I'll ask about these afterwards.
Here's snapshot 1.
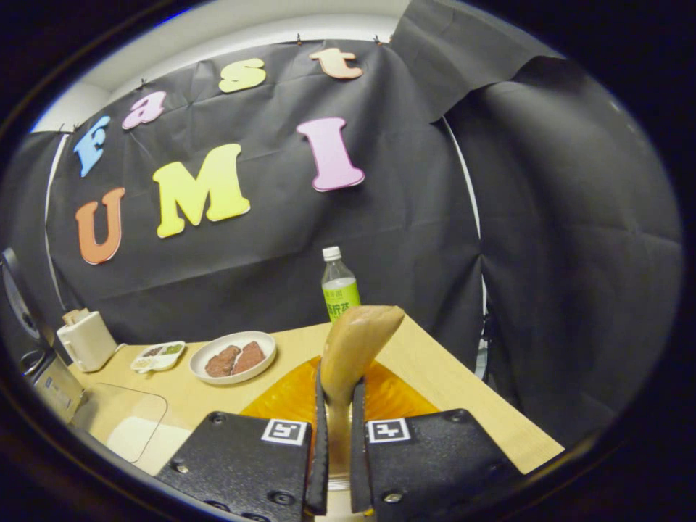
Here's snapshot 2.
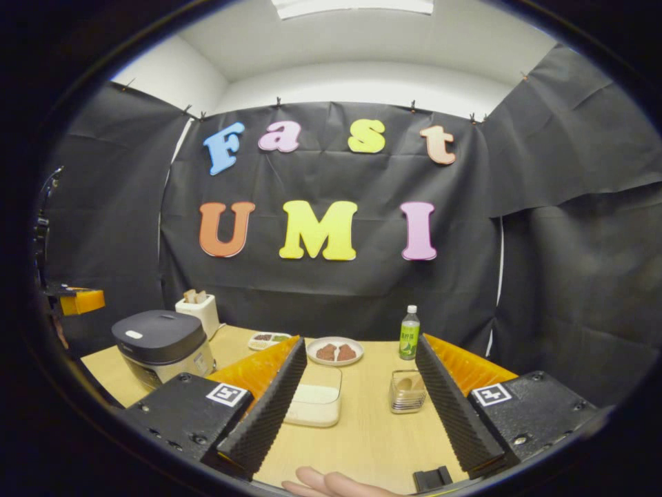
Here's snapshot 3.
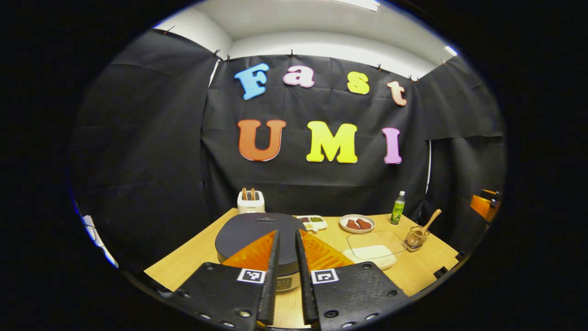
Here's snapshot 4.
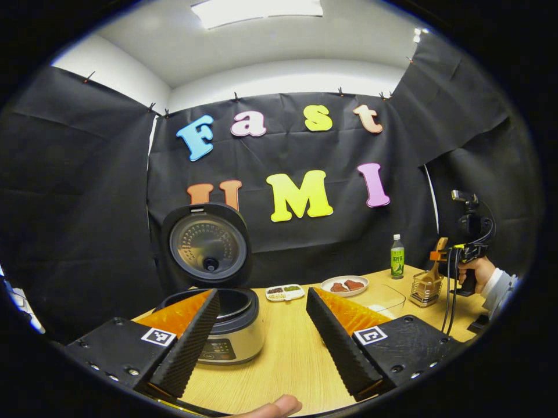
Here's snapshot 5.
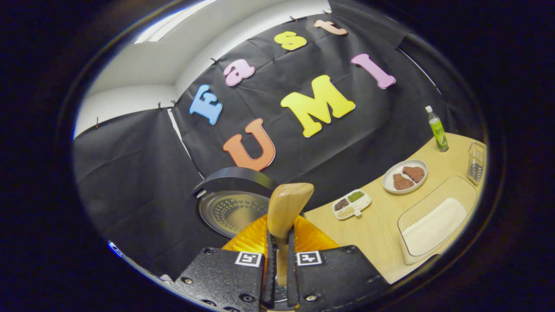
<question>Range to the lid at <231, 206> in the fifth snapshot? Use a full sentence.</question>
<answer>From the lens, the lid at <231, 206> in the fifth snapshot is about 0.188 m away.</answer>
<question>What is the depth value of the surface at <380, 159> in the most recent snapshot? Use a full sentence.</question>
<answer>From the lens, the surface at <380, 159> in the most recent snapshot is about 0.628 m away.</answer>
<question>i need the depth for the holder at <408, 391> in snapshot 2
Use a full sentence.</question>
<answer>The holder at <408, 391> in snapshot 2 sits 0.347 m from the camera.</answer>
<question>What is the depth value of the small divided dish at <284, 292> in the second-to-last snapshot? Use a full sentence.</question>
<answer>In camera coordinates, the small divided dish at <284, 292> in the second-to-last snapshot has a depth of 0.699 m.</answer>
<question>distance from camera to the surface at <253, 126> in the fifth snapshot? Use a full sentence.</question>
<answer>The range from the camera to the surface at <253, 126> in the fifth snapshot is 0.774 m.</answer>
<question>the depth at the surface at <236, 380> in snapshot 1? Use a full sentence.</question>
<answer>The camera sees the surface at <236, 380> in snapshot 1 at a depth of 0.319 m.</answer>
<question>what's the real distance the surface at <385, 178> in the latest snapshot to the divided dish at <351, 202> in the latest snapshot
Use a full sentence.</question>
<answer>Between the surface at <385, 178> in the latest snapshot and the divided dish at <351, 202> in the latest snapshot, the distance is 0.210 m.</answer>
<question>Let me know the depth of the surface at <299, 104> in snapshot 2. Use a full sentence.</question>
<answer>From the lens, the surface at <299, 104> in snapshot 2 is about 0.999 m away.</answer>
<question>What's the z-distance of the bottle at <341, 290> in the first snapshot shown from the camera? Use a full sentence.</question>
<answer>The range from the camera to the bottle at <341, 290> in the first snapshot shown is 0.380 m.</answer>
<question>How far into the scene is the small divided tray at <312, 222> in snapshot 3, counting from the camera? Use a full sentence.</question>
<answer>The small divided tray at <312, 222> in snapshot 3 is at a depth of 0.721 m.</answer>
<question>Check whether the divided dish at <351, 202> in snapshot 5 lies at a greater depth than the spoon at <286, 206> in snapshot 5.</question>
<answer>yes</answer>
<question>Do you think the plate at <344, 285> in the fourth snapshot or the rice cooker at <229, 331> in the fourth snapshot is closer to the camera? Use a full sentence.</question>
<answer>Measured from the camera, the closer of the plate at <344, 285> in the fourth snapshot and the rice cooker at <229, 331> in the fourth snapshot is the rice cooker.</answer>
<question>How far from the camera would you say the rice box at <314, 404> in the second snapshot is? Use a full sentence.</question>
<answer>The range from the camera to the rice box at <314, 404> in the second snapshot is 0.347 m.</answer>
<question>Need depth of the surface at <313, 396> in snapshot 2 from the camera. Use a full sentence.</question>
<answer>The distance between the lens and the surface at <313, 396> in snapshot 2 is 0.395 m.</answer>
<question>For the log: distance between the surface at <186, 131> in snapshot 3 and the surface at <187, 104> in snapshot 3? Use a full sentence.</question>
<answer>The real-world distance between the surface at <186, 131> in snapshot 3 and the surface at <187, 104> in snapshot 3 is approximately 0.208 m.</answer>
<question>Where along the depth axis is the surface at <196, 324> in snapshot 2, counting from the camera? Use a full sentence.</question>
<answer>The image puts the surface at <196, 324> in snapshot 2 at a depth of 0.435 m.</answer>
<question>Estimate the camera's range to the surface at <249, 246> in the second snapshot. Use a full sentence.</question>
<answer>As far as I can tell, the surface at <249, 246> in the second snapshot is 1.009 m from the camera.</answer>
